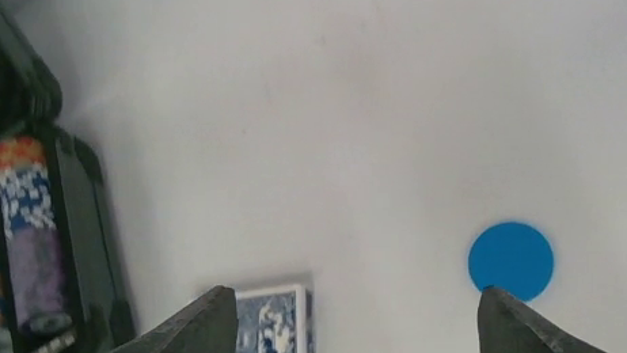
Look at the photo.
How far am I from the blue disc at (512, 255), measured at the fingertips? A rough figure will do.
=> About 221 millimetres from the blue disc at (512, 255).
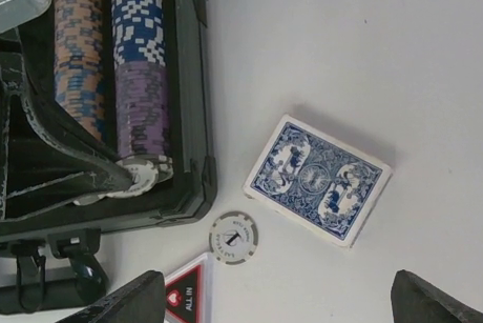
How far am I from the blue card deck at (317, 180), measured at the fingertips? A rough figure will do.
=> About 178 millimetres from the blue card deck at (317, 180).
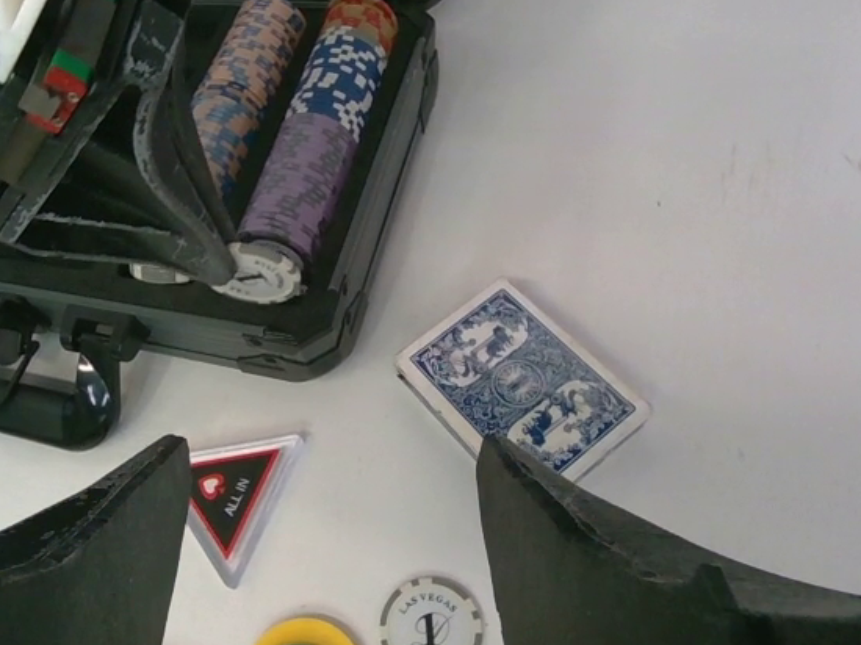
How far am I from the white chip at (429, 614), measured at the fingertips? A rough figure will do.
=> About 148 millimetres from the white chip at (429, 614).
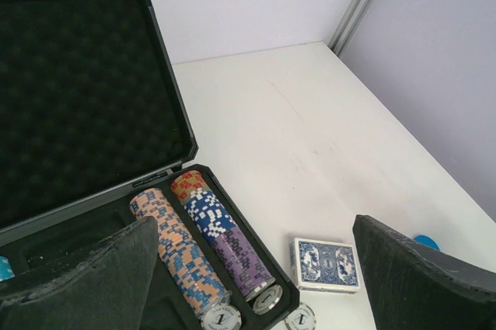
How far am I from the grey-and-white poker chip at (222, 318), measured at the fingertips? A rough figure will do.
=> About 221 millimetres from the grey-and-white poker chip at (222, 318).
